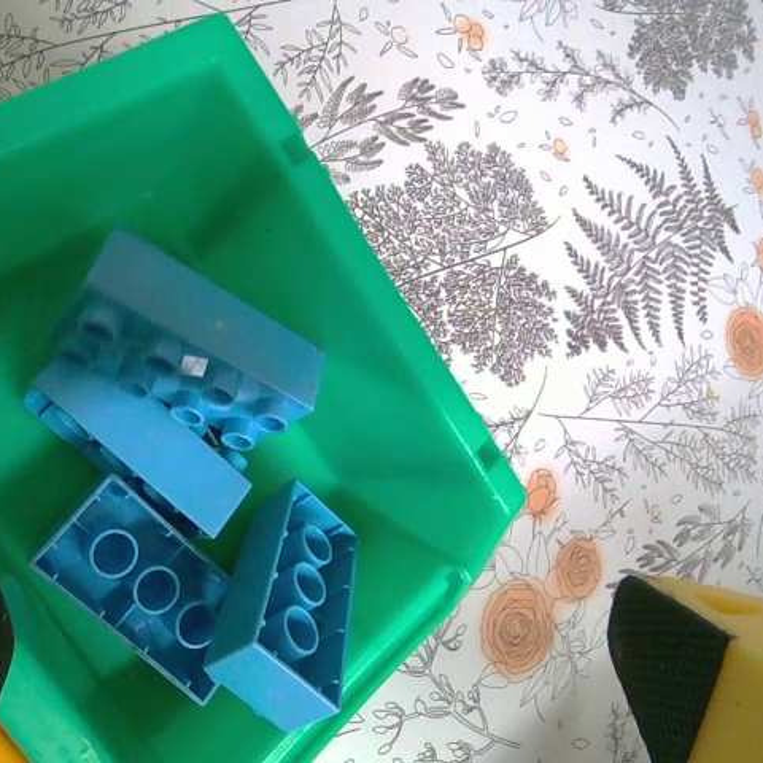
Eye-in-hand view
Question: Would you be wrong to say the small light-blue studded plastic brick at pixel (x=151, y=325) is in neither the centre nor the right of the picture?
Answer: no

Question: Sweeping your gaze up the frame from its lower edge, which would you notice first, the small light-blue studded plastic brick at pixel (x=151, y=325) or the blue lego at pixel (x=278, y=644)?
Answer: the blue lego

Question: Someone meant to say 'the right one' of the blue lego at pixel (x=278, y=644) and the small light-blue studded plastic brick at pixel (x=151, y=325), as the camera sees them, but said 'the left one' by mistake. Which did they intend, the small light-blue studded plastic brick at pixel (x=151, y=325) or the blue lego at pixel (x=278, y=644)?
Answer: the blue lego

